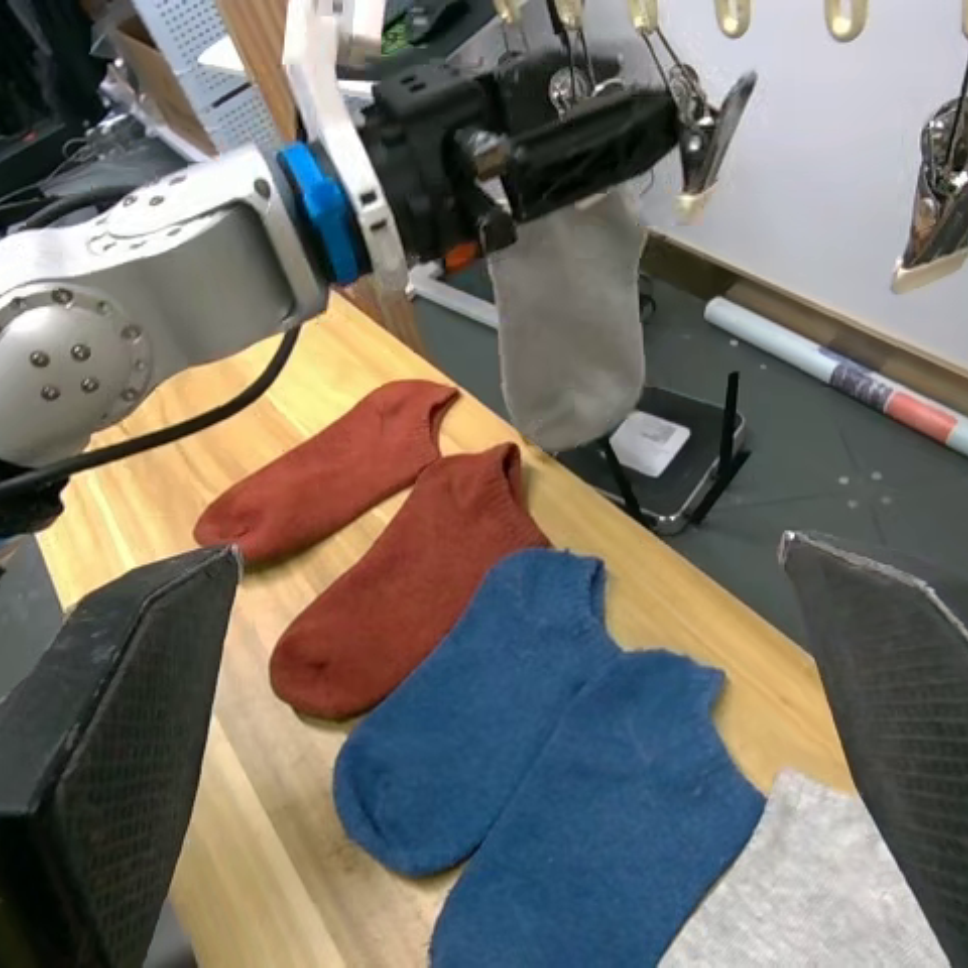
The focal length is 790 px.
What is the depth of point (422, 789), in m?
0.35
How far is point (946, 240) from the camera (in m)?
0.21
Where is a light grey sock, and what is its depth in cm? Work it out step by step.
Pixel: (563, 281)
Edges: (500, 329), (638, 313)
Apparent span = sqrt((638 - 500)^2 + (329 - 313)^2) = 139 px
Actual span: about 6.9 cm
Depth = focal length * actual span / apparent span = 790 * 6.9 / 139 = 39.2 cm
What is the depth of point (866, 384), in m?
1.09
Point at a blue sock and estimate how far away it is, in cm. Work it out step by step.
Pixel: (438, 757)
Edges: (369, 851), (585, 559)
Apparent span = sqrt((585 - 369)^2 + (851 - 559)^2) = 363 px
Actual span: about 17.1 cm
Depth = focal length * actual span / apparent span = 790 * 17.1 / 363 = 37.2 cm
